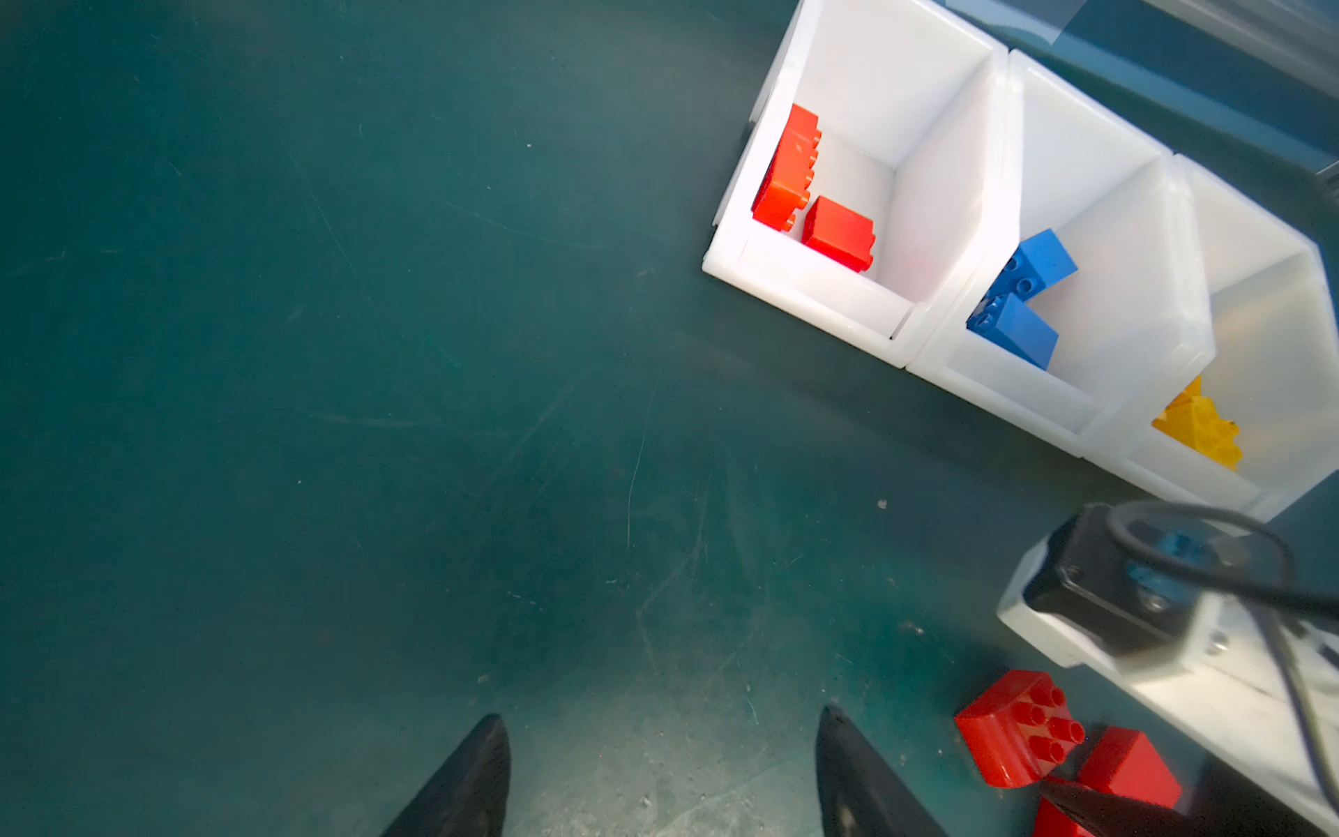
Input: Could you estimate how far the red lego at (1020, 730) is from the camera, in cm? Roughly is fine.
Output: 21
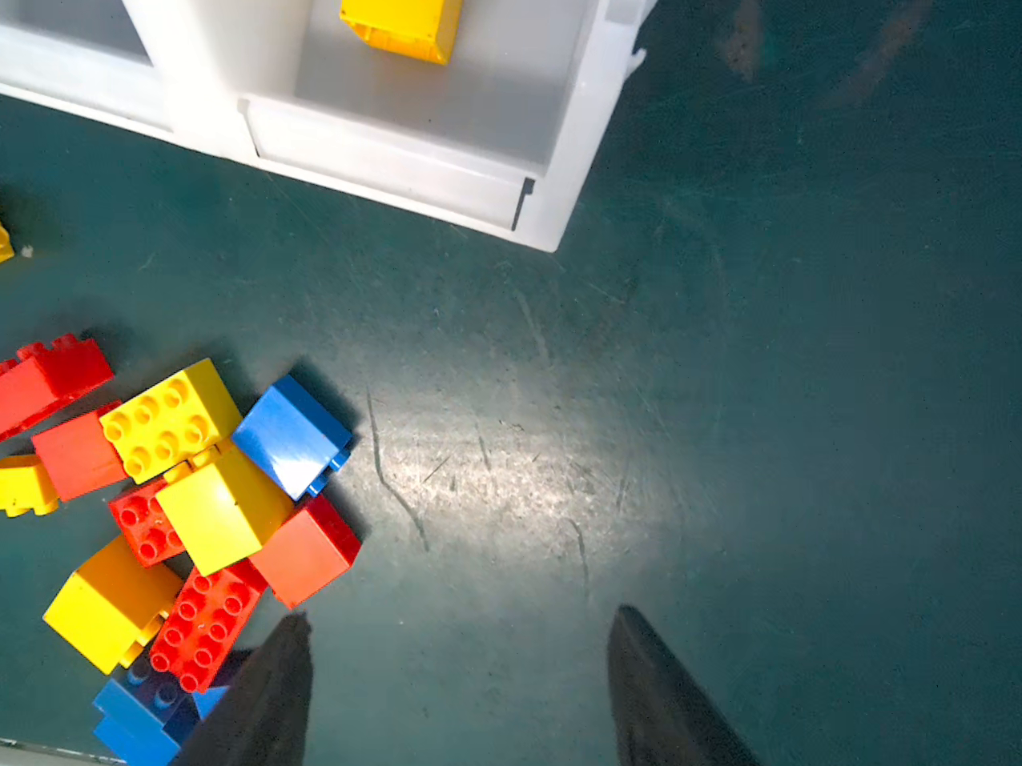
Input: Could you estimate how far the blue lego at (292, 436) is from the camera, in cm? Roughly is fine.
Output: 23
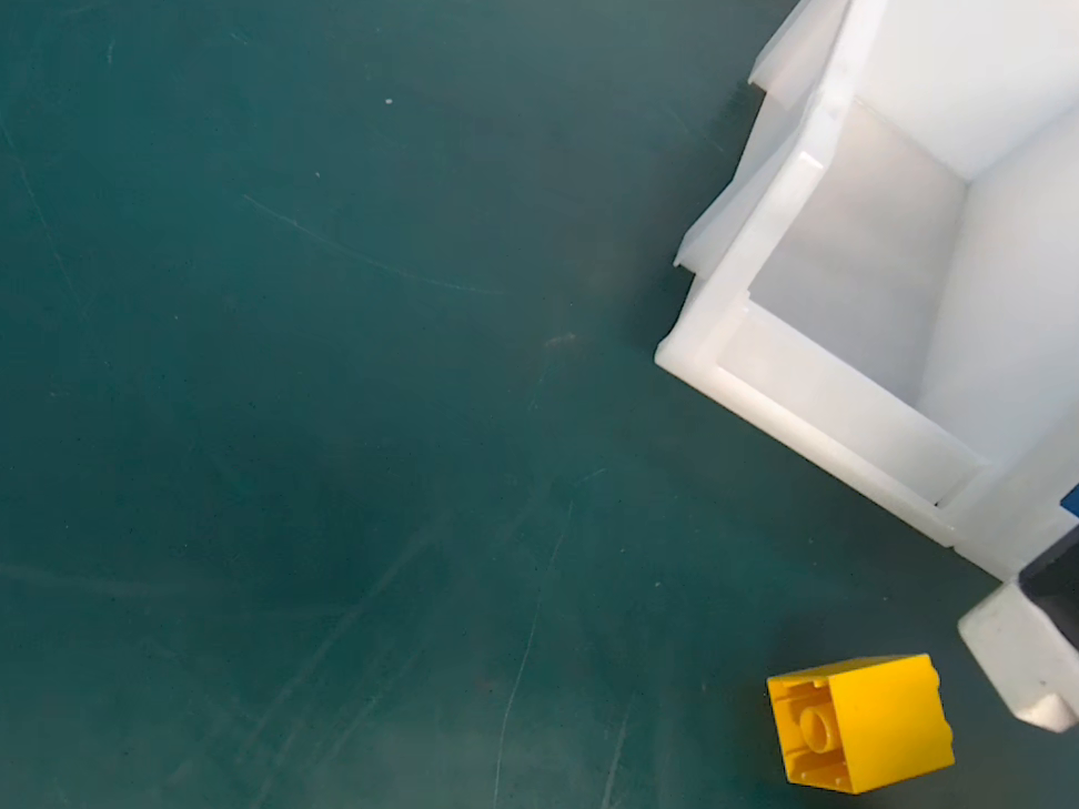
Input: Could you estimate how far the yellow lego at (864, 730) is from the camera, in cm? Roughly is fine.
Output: 22
